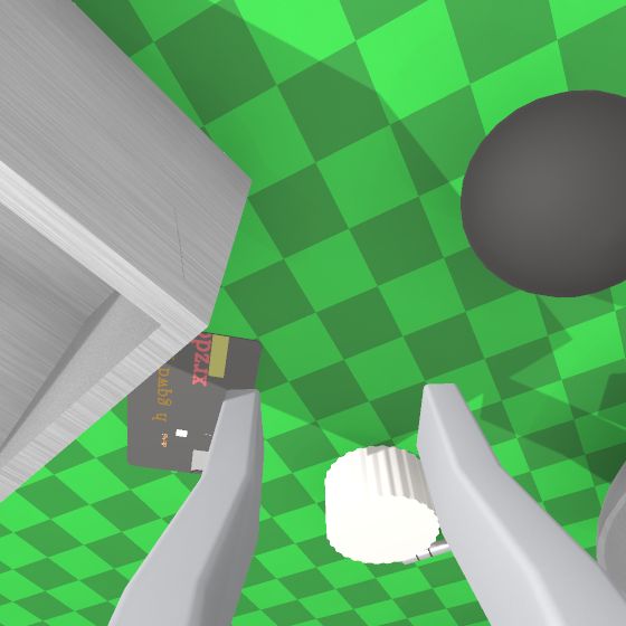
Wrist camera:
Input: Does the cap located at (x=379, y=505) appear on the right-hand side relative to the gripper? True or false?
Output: true
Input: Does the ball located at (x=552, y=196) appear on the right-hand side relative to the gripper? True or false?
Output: true
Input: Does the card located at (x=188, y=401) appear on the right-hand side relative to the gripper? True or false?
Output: false
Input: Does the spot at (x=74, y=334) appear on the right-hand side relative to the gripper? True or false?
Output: false
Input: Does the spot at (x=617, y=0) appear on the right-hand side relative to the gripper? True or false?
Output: true
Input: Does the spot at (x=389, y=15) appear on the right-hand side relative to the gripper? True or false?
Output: true
